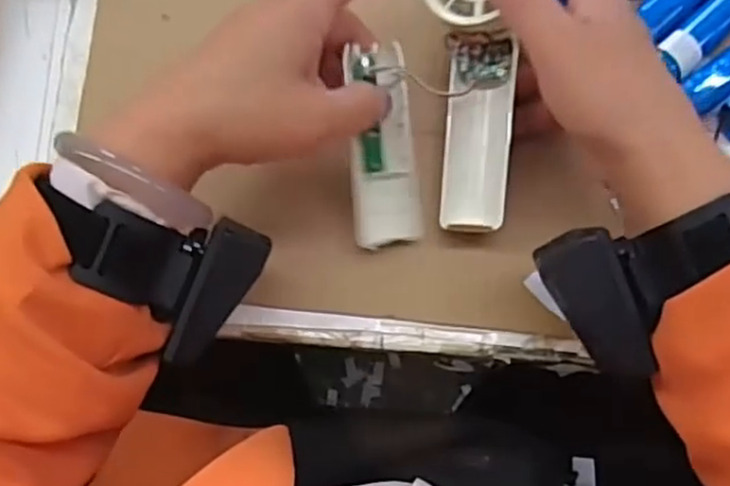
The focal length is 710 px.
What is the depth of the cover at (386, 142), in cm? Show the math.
Edges: (374, 44), (390, 246)
Actual span ~ 10.2 cm
Apparent span = sqrt((390 - 374)**2 + (246 - 44)**2) = 203 px
Depth = focal length * actual span / apparent span = 710 * 10.2 / 203 = 35.7 cm
